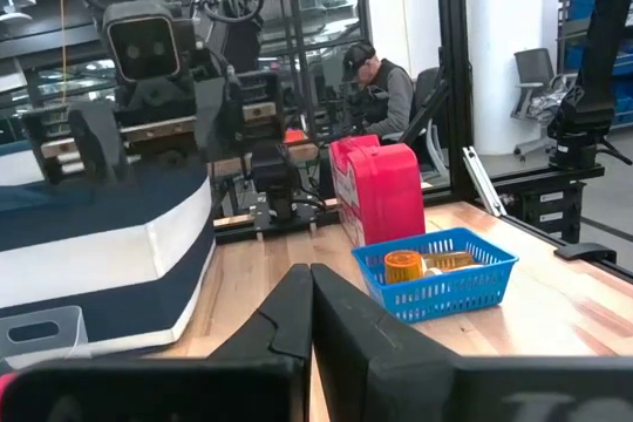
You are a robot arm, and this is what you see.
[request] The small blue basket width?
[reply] 15.8 cm wide.
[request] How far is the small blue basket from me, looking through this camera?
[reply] Close to 39.8 cm.
